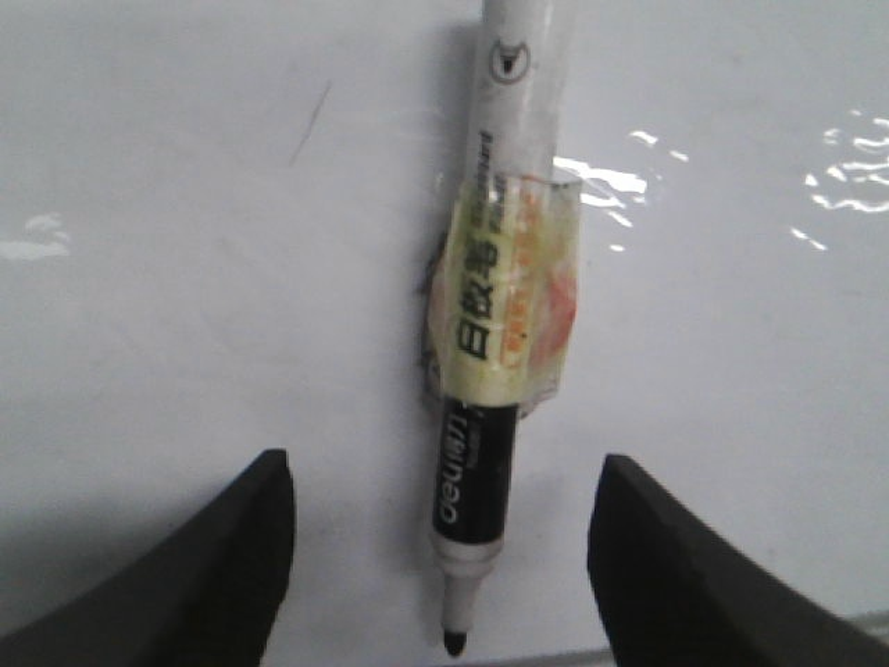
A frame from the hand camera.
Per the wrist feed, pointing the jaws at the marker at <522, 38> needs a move up.
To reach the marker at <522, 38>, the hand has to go right.
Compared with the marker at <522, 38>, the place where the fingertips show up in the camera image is lower.
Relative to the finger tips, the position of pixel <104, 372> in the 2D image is higher.
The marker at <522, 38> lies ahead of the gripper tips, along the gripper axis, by 0.020 meters.
